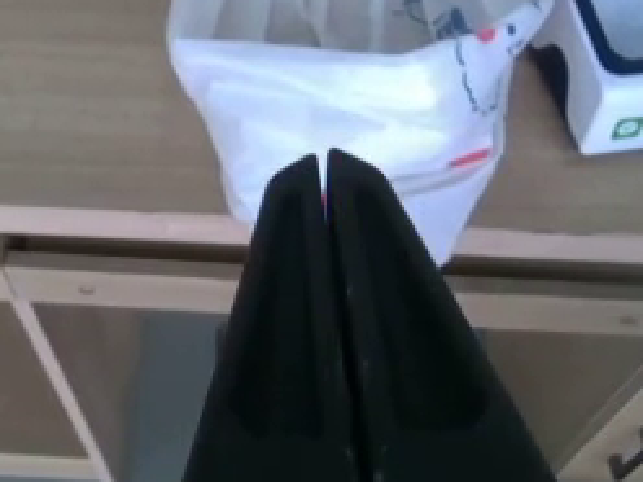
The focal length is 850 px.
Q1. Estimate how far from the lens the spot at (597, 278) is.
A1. 51.8 centimetres

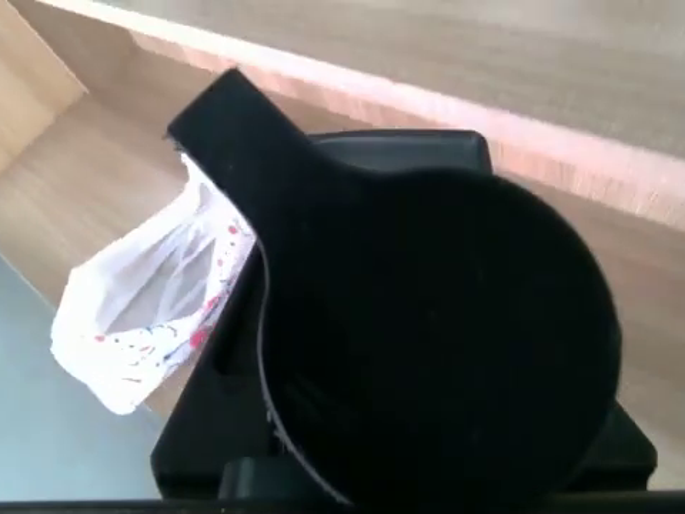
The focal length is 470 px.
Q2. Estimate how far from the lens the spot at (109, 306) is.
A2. 54.8 centimetres

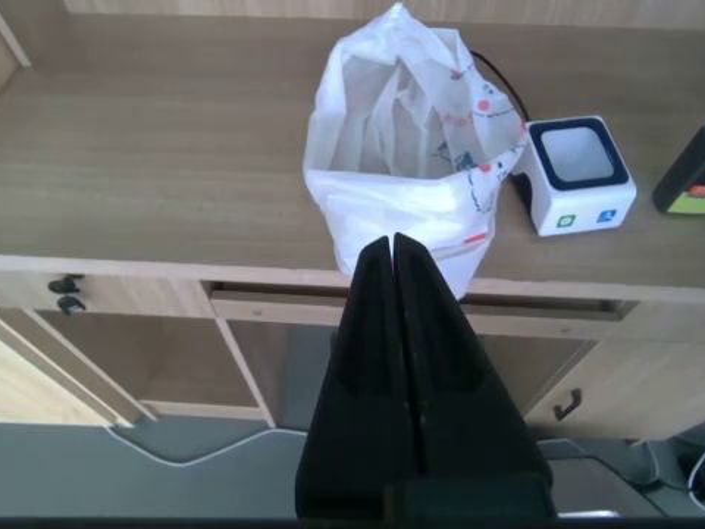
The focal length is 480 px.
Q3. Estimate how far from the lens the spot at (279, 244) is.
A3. 43.6 centimetres

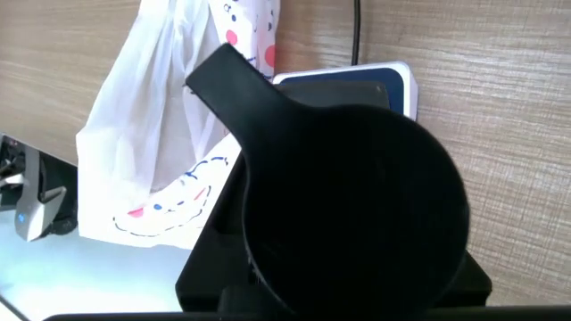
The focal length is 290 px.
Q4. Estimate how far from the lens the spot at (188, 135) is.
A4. 32.7 centimetres

